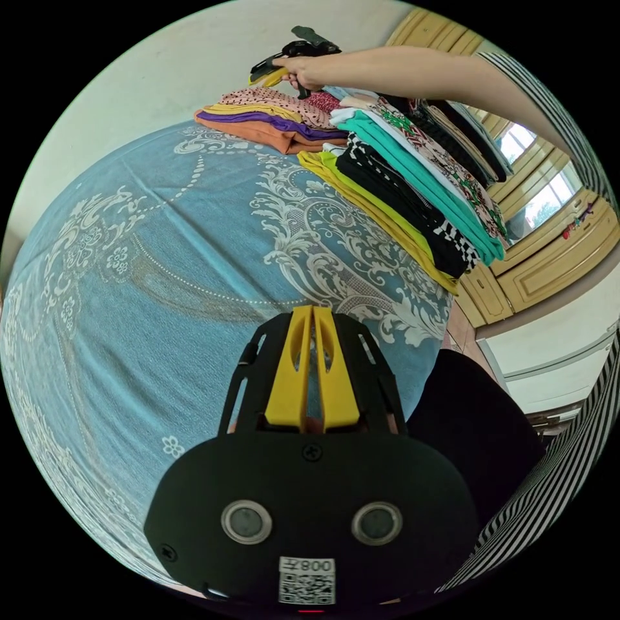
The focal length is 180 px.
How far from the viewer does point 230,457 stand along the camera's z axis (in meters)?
0.043

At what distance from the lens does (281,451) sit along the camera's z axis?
0.152ft

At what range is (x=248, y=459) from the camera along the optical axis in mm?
43

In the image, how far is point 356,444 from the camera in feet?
0.158

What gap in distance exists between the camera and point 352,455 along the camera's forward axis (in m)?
0.045

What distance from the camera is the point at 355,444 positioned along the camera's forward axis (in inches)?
1.90
